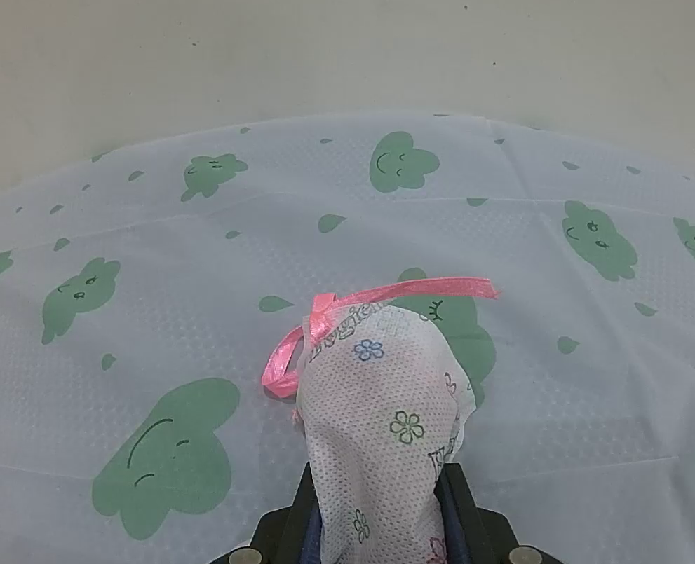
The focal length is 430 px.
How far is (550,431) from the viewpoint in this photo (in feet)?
0.401

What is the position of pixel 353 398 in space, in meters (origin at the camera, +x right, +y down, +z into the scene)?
(0.001, 0.027, 0.098)

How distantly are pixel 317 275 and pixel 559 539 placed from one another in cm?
13.9

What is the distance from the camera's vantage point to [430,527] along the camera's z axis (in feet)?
0.272

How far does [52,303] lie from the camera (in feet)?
0.643

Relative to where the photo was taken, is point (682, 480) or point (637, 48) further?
point (637, 48)

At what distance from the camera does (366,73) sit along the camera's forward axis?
11.94 inches

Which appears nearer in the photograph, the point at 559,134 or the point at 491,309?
the point at 491,309

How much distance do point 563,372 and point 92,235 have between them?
27.1 centimetres

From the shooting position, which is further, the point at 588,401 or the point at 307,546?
the point at 588,401

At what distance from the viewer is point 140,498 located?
0.113 metres

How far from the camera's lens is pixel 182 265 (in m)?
0.205

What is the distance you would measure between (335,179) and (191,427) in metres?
0.170

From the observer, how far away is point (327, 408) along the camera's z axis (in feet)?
0.323

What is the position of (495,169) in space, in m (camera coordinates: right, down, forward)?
(0.092, -0.075, 0.261)

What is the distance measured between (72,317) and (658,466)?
0.257m

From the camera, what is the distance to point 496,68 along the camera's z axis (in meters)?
0.289
